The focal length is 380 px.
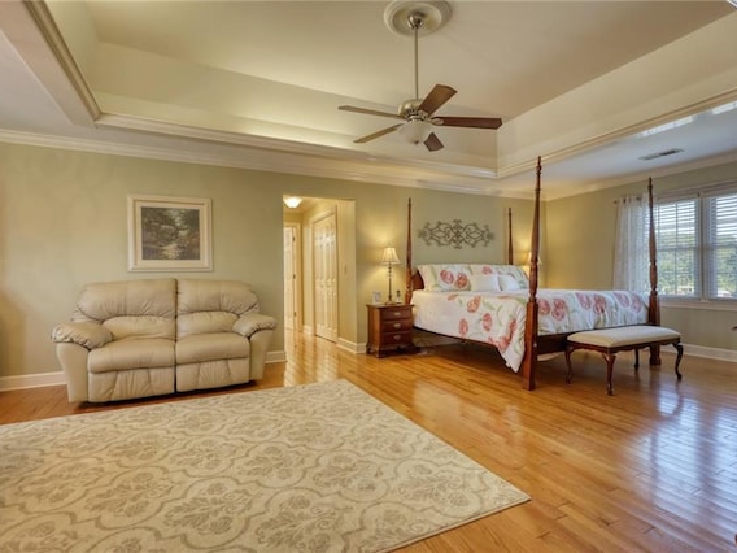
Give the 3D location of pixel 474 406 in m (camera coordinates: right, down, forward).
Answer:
(0.87, 1.07, 3.06)

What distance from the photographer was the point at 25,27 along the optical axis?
2.10 meters

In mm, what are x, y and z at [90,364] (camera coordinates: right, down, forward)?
(-2269, 714, 3122)

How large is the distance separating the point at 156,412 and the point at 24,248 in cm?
225

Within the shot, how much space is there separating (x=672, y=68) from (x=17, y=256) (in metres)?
6.26

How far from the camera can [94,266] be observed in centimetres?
397

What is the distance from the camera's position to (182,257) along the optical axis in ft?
14.0

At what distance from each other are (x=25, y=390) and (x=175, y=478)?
9.16 ft

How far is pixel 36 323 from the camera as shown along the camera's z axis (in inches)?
148

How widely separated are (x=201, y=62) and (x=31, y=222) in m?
2.28

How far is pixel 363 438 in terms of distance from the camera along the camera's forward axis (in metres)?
2.47

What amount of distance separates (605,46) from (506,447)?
132 inches

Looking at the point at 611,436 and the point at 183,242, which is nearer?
the point at 611,436

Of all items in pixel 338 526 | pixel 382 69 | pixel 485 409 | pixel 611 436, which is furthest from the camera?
pixel 382 69

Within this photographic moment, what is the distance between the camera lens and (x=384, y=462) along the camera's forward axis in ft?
7.01

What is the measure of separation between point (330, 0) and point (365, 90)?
4.32 ft

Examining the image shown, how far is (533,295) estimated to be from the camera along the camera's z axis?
3.48m

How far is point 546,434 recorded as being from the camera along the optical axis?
2495mm

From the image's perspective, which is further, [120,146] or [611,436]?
[120,146]

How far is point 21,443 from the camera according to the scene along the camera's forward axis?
2463 mm

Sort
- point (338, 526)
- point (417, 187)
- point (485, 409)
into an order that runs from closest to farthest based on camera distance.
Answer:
point (338, 526), point (485, 409), point (417, 187)

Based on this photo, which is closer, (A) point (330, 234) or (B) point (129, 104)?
(B) point (129, 104)

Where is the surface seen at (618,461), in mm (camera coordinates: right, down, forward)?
(1420, 1049, 2107)
